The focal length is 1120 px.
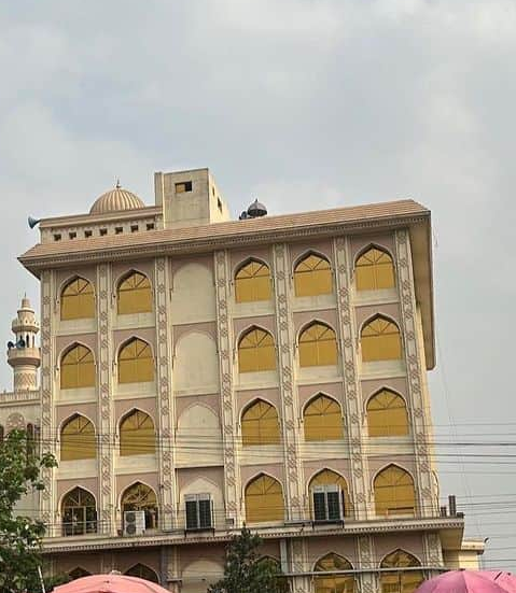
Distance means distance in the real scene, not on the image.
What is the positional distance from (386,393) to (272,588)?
30.0 ft

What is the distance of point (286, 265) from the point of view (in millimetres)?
44126

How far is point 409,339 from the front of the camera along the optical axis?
42424mm

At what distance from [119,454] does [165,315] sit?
19.0 feet

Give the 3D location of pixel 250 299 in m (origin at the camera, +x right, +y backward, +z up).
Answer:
(-0.31, -44.07, -0.15)

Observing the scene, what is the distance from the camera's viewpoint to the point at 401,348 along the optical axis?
140 feet

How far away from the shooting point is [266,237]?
44.0 meters

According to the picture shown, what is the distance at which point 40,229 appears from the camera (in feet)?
165

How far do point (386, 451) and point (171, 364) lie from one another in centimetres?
900

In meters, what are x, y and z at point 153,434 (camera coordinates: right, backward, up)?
(-4.04, -42.84, -5.32)

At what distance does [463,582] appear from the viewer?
1607 centimetres

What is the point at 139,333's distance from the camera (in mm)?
44409

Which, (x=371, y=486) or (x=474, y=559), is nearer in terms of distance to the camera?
(x=371, y=486)

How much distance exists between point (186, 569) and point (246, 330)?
953cm

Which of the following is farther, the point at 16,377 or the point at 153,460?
the point at 16,377

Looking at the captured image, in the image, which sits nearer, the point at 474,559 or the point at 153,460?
the point at 153,460

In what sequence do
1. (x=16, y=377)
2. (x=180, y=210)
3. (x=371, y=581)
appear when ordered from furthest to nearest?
(x=16, y=377) > (x=180, y=210) > (x=371, y=581)

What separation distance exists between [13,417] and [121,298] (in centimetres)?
1067

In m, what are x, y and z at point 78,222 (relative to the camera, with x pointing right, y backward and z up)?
(-8.00, -49.90, 3.27)

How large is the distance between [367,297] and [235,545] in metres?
11.3

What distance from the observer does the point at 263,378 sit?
43.1m

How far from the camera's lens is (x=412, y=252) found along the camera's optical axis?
44.6 meters

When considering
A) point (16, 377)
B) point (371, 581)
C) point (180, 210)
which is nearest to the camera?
point (371, 581)
